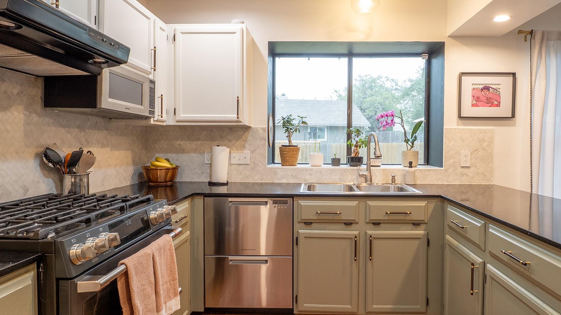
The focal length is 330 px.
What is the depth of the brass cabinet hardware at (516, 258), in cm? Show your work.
Opposite edges: (500, 250), (528, 265)
Real size ≈ 13.4 cm
Size in pixels = √((528 − 500)² + (265 − 250)²) = 32 px
Distance = focal length × real size ÷ size in pixels = 330 × 13.4 ÷ 32 = 138.2 cm
